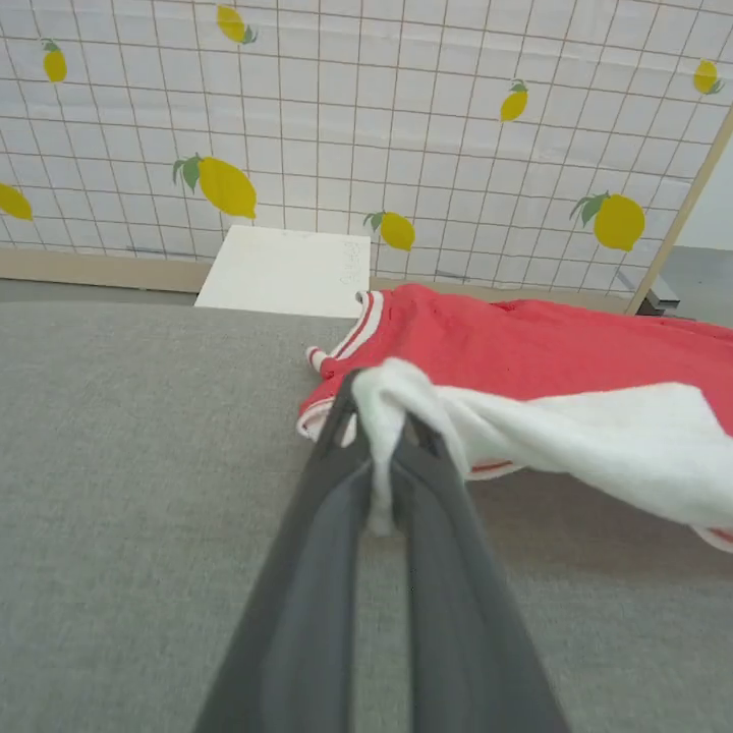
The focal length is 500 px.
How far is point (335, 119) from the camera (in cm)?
66.1
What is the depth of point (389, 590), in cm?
17.0
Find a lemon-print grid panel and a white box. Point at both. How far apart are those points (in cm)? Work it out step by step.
Lemon-print grid panel: at (318, 123), depth ≈ 66.5 cm
White box: at (288, 270), depth ≈ 70.2 cm
Gap across the image ≈ 19.6 cm
Depth gap = 70.2 - 66.5 = 3.7 cm
Straight-line distance = √(gap across the image² + depth gap²) = √(19.6² + 3.7²) = 19.9 cm
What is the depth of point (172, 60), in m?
0.62
